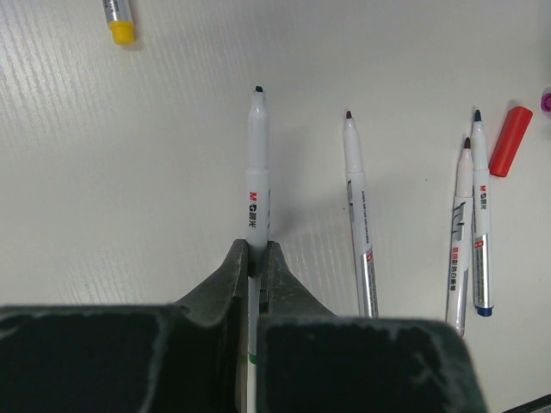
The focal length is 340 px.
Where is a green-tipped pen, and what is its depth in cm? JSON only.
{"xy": [256, 172], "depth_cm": 12.7}
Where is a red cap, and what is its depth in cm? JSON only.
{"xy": [510, 142], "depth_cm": 20.3}
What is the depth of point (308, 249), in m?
0.195
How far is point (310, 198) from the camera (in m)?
0.189
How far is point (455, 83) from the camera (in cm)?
19.5
